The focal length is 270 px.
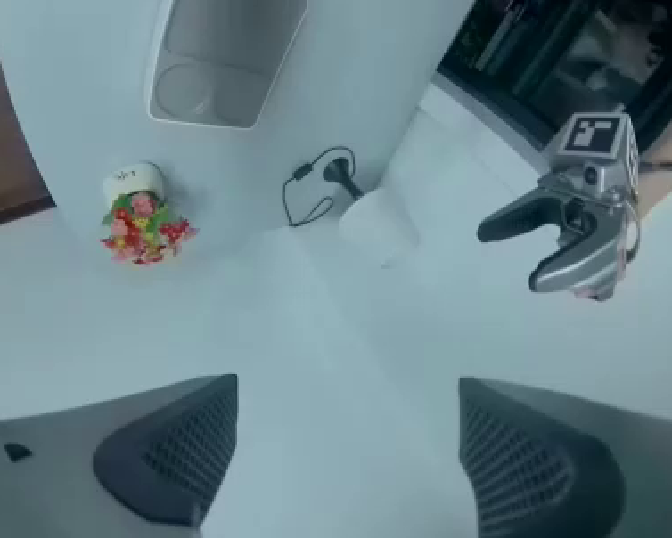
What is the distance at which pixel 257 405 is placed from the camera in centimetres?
85.4

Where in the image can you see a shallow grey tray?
[173,15]

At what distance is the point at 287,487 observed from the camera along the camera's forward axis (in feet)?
2.420

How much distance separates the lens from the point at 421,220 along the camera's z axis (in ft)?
3.156

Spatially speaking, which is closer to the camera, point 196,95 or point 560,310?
point 196,95

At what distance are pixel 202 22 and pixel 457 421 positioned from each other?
117.8cm

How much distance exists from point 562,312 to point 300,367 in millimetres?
891

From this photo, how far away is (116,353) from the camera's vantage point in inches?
30.27

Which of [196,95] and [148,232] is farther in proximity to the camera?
[148,232]

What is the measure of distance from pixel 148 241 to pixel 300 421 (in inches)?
29.65

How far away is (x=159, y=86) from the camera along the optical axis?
30.6 cm

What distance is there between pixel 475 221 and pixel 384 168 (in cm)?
40.8

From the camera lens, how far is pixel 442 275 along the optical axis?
964 mm

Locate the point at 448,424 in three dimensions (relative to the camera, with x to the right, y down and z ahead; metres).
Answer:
(0.368, 0.521, 0.790)

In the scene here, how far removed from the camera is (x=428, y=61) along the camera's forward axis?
0.624 meters

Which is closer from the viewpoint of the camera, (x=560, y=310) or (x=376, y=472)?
(x=560, y=310)

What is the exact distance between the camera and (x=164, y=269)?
0.987 m

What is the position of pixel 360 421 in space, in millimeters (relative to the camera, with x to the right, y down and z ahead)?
(91, 567, 930)
